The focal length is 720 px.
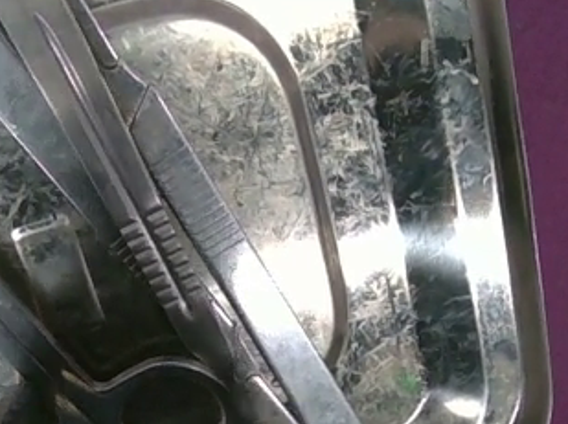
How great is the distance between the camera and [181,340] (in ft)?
0.476

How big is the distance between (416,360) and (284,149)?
0.183 feet

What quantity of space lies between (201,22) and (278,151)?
29mm

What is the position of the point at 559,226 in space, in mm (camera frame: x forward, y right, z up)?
(162, 58, -4)

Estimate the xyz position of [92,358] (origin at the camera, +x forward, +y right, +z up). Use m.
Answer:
(0.143, -0.040, -0.030)

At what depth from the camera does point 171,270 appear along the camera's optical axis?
14.1 cm

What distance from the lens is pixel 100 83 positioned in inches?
5.11

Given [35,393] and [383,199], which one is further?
[383,199]

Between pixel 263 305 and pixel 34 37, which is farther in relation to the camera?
pixel 263 305

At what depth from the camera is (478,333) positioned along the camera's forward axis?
161 millimetres

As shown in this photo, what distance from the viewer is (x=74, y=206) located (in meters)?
0.136

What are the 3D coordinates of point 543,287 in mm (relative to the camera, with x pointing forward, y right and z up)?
(164, 56, -17)

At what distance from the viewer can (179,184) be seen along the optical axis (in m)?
0.140

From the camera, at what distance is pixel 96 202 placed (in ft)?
0.445

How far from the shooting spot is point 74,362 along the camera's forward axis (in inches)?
5.55

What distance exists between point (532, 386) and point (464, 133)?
2.32 inches

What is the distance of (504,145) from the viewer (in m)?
0.151

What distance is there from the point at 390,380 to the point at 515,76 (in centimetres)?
6.8

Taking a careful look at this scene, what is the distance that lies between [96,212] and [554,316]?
0.103 meters

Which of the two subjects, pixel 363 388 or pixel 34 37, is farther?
pixel 363 388

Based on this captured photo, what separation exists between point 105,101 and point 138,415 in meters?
0.065
